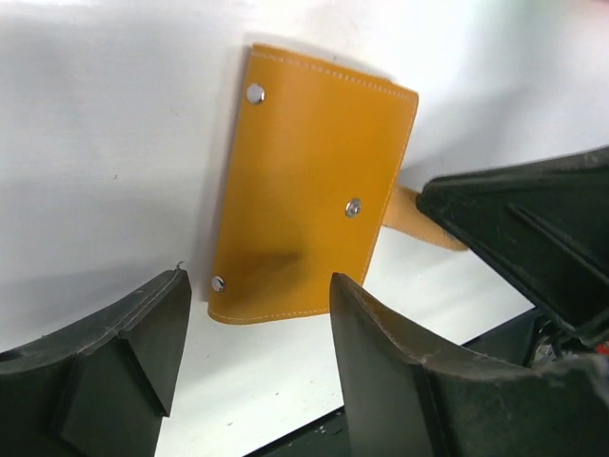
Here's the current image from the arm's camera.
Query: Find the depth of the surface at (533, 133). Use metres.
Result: 0.279 m
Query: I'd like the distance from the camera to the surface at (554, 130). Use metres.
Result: 0.295 m
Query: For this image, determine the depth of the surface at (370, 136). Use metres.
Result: 0.170 m
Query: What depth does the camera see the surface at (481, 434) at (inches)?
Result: 1.9 in
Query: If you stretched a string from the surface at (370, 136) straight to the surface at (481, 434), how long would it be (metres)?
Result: 0.137 m
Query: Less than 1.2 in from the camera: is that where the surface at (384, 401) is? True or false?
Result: False
